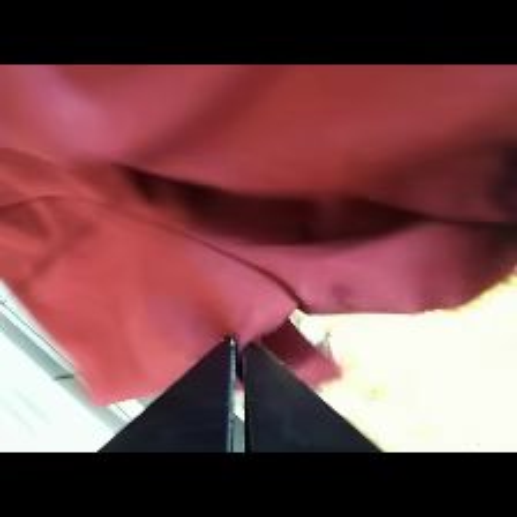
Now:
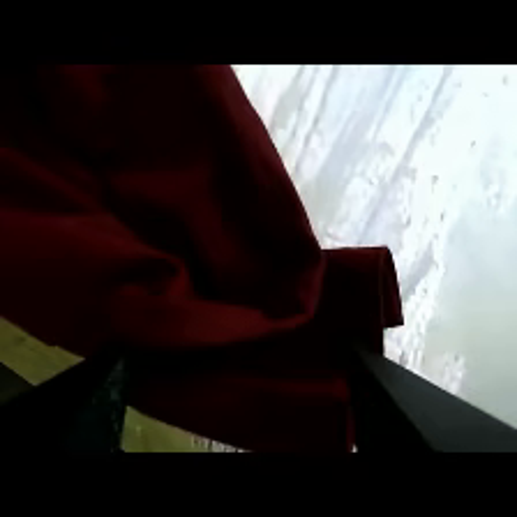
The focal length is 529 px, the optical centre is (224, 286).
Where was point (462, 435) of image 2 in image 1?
on the gripper
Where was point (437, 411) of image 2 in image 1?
on the gripper
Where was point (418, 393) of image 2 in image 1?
on the gripper
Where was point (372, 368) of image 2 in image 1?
on the gripper
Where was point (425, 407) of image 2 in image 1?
on the gripper
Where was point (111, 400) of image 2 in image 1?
on the gripper
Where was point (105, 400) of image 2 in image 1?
on the gripper
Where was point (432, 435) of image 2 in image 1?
on the gripper
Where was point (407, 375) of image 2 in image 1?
on the gripper
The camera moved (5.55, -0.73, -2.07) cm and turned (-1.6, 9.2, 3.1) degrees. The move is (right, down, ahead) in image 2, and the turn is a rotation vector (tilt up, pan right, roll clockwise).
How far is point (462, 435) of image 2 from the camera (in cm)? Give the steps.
In image 1: it moves with the camera, so can't triangulate
Estimated depth ≈ 10.6 cm
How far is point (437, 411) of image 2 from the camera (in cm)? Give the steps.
In image 1: it moves with the camera, so can't triangulate
Estimated depth ≈ 11.6 cm
